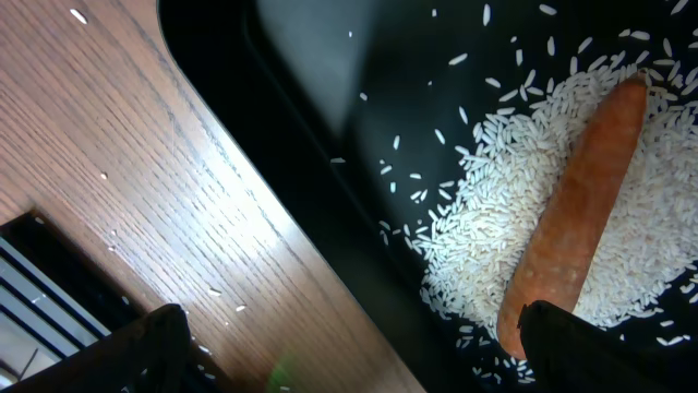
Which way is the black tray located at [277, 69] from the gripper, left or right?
That's left.
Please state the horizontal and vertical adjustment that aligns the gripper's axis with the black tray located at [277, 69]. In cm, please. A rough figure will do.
Move the gripper 3 centimetres to the left and 6 centimetres up.
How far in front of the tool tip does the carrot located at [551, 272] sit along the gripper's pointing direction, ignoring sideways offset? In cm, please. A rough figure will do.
Still 5 centimetres.
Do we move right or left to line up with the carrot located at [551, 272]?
Right!
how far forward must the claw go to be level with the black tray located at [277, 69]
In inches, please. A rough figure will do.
That'd be 3 inches.
